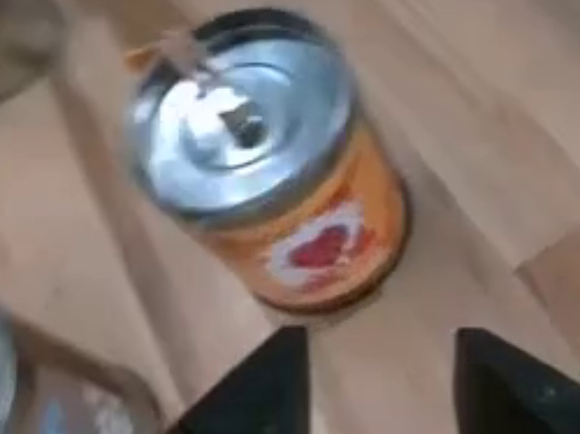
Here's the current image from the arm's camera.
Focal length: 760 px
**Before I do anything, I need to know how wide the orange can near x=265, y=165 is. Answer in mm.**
Approximately 67 millimeters.

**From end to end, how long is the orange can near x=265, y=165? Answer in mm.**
Approximately 114 millimeters.

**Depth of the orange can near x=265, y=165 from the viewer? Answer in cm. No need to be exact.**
Approximately 22 centimeters.

